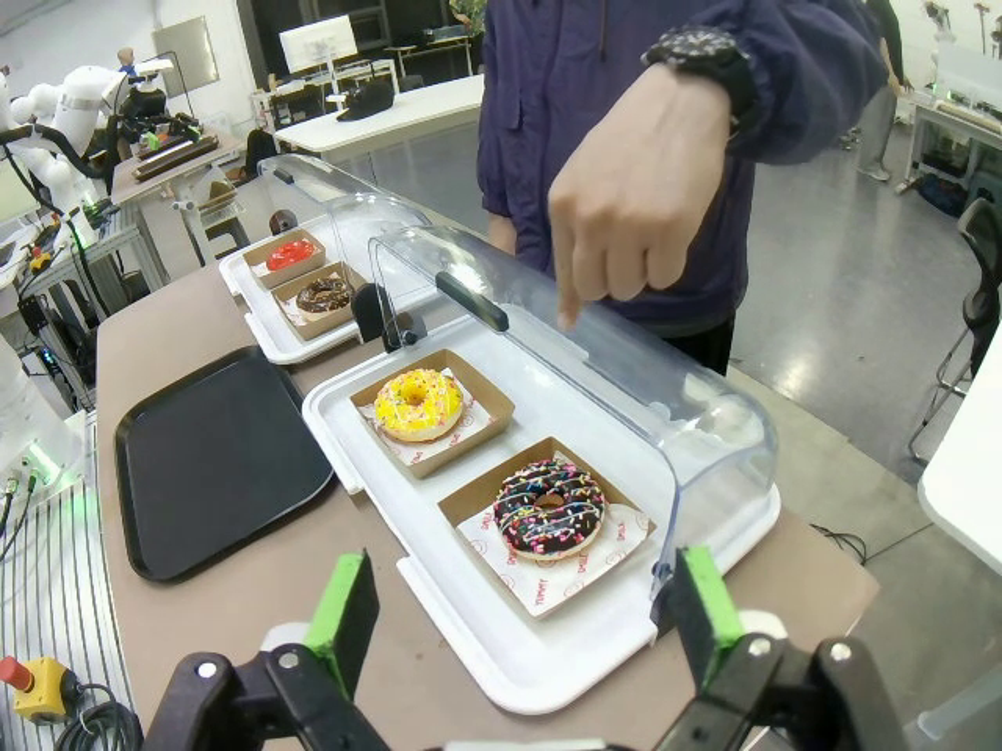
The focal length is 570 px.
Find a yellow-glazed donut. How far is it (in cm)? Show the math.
Location: (418, 406)
Edge pixels: (374, 406), (461, 406)
Size in the image = 461 - 374 = 87 px
Actual size ≈ 9.2 cm
Depth = focal length × actual size / size in the image = 570 × 9.2 / 87 = 60.3 cm
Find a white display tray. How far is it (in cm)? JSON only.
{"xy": [534, 665], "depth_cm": 37.4}
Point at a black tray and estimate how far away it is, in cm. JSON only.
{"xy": [216, 454], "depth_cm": 62.6}
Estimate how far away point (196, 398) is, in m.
0.720
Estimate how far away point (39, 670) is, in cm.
48.9
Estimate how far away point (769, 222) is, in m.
2.417
